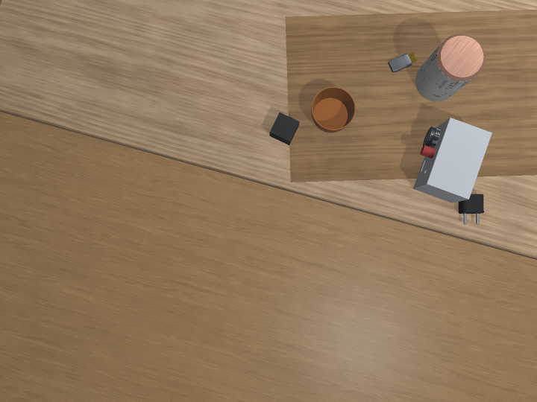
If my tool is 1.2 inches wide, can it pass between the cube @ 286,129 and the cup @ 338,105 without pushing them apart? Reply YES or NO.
NO.
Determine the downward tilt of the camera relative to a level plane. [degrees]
86
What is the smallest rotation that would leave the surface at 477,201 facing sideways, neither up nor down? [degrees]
89
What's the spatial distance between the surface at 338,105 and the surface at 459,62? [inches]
7.6
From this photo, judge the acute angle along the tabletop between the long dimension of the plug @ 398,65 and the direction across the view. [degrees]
24
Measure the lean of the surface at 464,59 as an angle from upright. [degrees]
90
